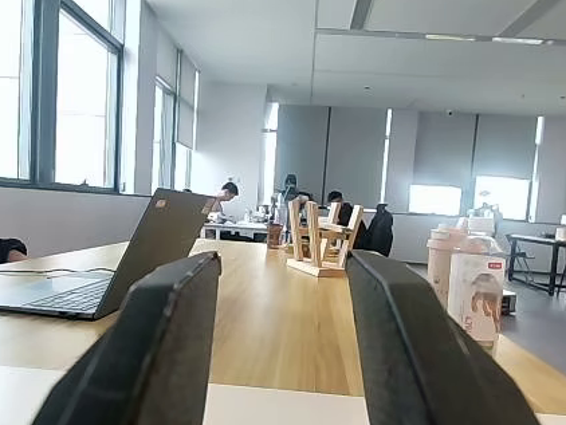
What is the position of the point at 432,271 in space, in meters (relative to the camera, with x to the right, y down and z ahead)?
(0.231, 0.092, 0.633)

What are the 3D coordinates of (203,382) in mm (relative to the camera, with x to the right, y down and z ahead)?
(-16, 34, 77)

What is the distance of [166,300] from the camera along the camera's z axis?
66mm

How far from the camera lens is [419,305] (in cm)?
6.7

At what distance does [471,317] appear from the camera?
0.574 m

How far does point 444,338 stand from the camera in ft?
0.204

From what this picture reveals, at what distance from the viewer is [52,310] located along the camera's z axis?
58.2 cm

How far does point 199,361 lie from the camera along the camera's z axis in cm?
7.5

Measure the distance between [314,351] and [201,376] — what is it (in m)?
0.495

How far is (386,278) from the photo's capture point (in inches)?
2.89

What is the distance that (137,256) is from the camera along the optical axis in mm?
613

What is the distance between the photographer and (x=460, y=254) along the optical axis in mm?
591

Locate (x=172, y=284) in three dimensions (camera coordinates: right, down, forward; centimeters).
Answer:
(-1.9, 1.3, 6.9)
